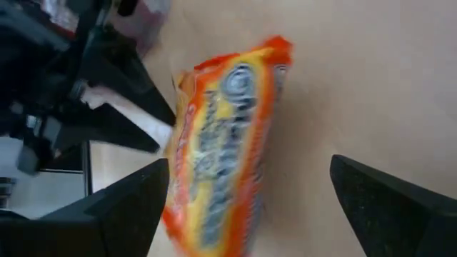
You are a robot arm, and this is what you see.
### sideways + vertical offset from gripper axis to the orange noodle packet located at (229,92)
1.0 centimeters to the left, 3.3 centimeters up

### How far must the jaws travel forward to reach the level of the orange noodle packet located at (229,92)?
1.4 centimeters

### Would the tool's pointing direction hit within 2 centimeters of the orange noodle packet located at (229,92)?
No

